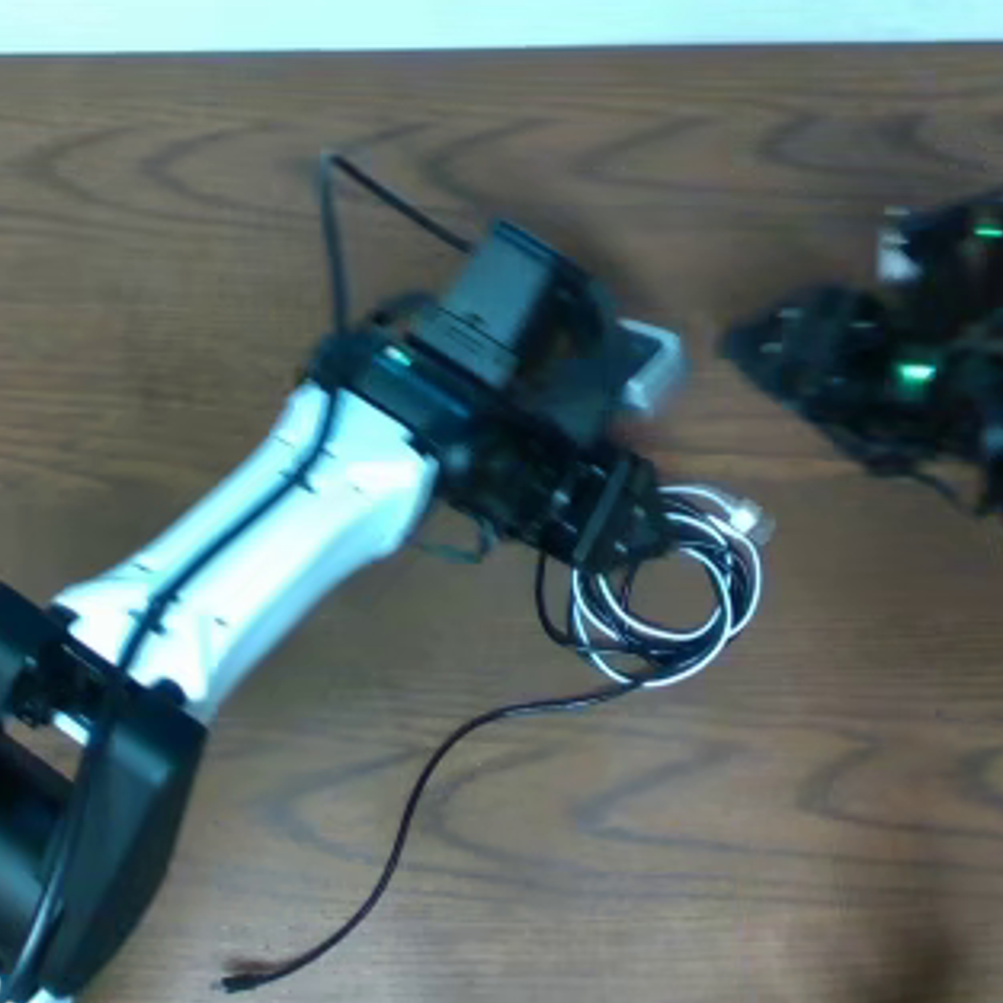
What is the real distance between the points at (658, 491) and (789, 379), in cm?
9.9
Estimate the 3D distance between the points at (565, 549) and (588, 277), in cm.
13.8
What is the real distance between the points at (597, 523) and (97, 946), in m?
0.342
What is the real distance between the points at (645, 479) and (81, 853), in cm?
39.1
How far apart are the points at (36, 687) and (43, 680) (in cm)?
0.7
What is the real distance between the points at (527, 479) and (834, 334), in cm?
18.7
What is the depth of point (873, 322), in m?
0.766
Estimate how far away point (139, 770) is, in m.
0.462
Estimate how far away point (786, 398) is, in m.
0.788
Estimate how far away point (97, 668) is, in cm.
48.6
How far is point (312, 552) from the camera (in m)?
0.548
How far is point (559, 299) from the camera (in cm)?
67.7
